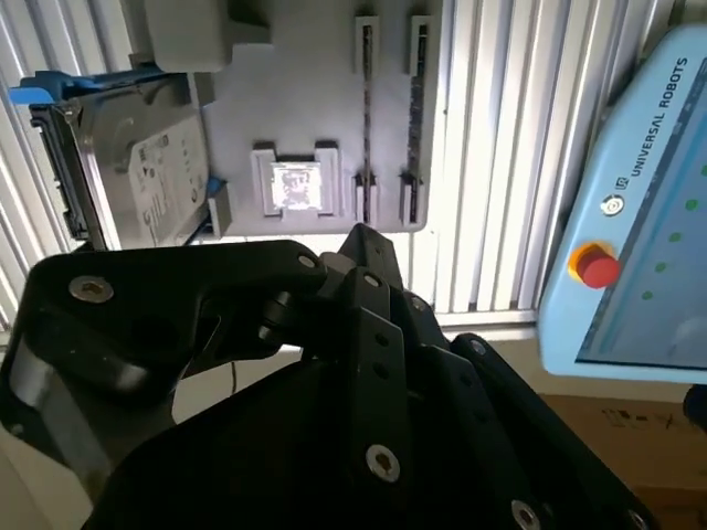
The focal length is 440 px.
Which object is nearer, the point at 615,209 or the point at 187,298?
the point at 187,298

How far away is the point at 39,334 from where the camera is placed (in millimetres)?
66

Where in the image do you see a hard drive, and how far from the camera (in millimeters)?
[145, 166], 232 millimeters

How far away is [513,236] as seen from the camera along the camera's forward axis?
379 mm

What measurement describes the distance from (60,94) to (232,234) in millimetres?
198

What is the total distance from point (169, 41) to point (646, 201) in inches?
13.48

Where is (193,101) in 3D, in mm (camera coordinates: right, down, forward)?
(-101, -104, 277)

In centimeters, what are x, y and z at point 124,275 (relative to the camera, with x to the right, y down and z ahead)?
(-4.1, 0.2, 7.8)

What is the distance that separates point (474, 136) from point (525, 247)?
11.5 centimetres

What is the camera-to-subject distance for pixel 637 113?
0.301 m

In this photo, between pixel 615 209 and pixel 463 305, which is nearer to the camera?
pixel 615 209

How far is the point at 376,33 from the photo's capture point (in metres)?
0.277

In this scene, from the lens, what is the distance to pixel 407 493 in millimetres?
60

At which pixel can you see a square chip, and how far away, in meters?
(295, 186), 0.332 meters

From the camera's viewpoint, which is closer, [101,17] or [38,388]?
[38,388]

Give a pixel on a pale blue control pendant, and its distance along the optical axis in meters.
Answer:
[652, 199], 0.333 meters

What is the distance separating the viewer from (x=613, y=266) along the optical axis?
0.334 meters

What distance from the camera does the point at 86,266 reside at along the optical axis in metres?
0.076

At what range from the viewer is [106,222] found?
20.2 cm

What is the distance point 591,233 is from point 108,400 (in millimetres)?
360

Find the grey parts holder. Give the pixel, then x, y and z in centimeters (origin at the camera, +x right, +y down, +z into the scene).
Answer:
[299,99], at (-3.8, -11.8, 31.3)
